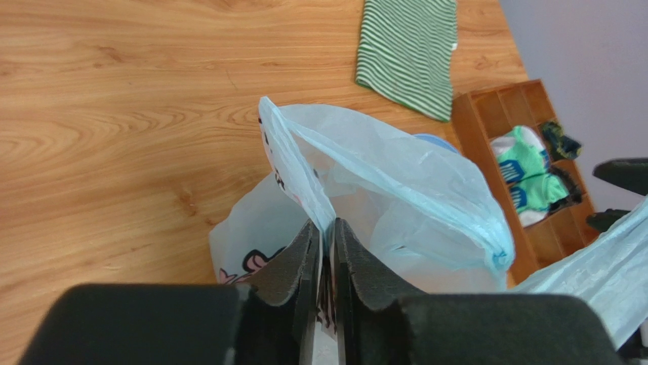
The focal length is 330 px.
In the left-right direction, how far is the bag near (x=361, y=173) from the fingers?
Should be 1.5 centimetres to the right.
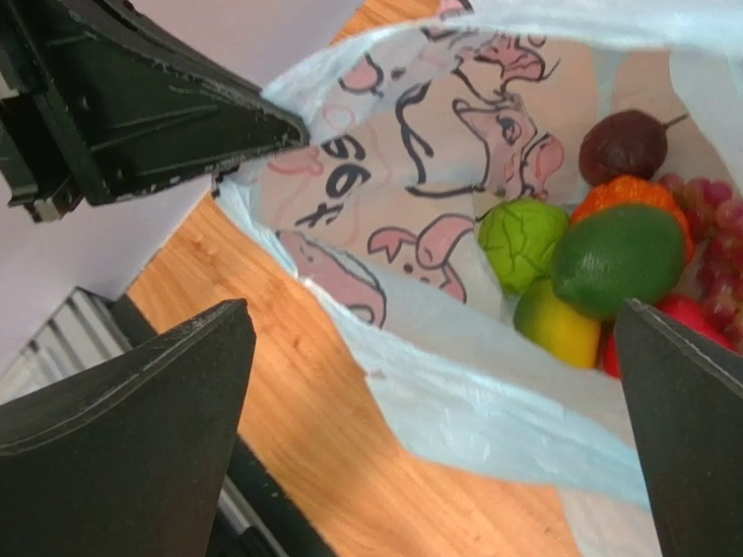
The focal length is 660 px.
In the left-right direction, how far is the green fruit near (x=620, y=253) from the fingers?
Should be 10.2 centimetres to the right.
